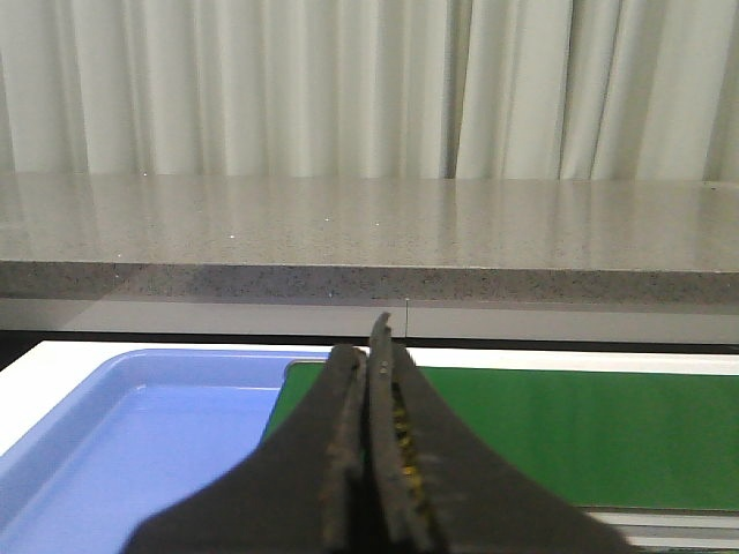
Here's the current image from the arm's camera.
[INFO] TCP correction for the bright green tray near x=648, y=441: 0.177 m to the right and 0.164 m down.
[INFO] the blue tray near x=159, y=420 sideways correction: 0.167 m to the left.
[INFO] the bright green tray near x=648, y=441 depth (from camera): 0.360 m.
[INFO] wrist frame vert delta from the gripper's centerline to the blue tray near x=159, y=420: 0.219 m down.
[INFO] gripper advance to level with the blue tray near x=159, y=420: 0.296 m.
